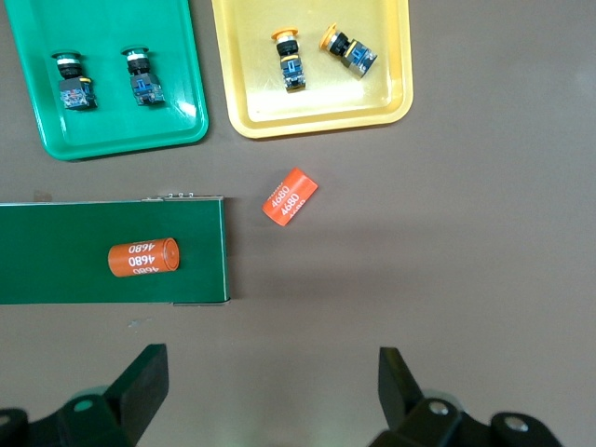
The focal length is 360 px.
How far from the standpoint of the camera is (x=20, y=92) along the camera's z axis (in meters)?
0.541

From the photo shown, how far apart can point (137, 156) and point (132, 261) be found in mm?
169

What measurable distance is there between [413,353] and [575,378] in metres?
0.284

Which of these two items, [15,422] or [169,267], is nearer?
[15,422]

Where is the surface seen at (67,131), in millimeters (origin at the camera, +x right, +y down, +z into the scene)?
(-359, -144, 550)

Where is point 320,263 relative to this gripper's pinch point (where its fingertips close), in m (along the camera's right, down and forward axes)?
(0.044, 0.001, 0.418)

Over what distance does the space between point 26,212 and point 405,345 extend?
61.5cm

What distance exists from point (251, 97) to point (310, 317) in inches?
14.19

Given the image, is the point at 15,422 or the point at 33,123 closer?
the point at 15,422

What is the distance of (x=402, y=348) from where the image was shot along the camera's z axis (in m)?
0.607

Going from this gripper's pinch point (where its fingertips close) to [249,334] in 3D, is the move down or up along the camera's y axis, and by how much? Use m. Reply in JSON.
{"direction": "down", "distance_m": 0.125}

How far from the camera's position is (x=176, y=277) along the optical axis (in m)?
0.521

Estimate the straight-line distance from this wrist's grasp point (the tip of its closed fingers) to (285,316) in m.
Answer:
0.446

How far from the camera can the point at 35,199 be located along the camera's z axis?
572 millimetres

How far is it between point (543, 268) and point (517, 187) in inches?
5.59

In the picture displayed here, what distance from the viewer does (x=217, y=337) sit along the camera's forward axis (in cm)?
61.0

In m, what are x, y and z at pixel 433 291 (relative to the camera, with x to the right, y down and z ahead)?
(0.217, 0.109, 0.587)

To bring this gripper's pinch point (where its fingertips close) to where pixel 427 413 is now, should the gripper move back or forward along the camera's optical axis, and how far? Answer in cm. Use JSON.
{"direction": "back", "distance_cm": 6.2}

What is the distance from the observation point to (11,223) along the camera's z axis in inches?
20.04

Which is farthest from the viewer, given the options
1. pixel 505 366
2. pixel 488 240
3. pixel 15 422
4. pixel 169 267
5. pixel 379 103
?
pixel 505 366

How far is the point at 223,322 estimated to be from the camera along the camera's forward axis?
0.604 meters

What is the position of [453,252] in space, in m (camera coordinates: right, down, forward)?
(0.245, 0.044, 0.574)

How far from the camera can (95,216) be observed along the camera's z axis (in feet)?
1.661

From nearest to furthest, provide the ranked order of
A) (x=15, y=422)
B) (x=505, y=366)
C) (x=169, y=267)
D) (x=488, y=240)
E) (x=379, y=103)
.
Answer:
(x=15, y=422), (x=169, y=267), (x=379, y=103), (x=488, y=240), (x=505, y=366)

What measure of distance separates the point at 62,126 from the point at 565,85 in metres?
0.756

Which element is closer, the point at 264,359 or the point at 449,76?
the point at 449,76

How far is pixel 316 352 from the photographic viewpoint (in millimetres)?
611
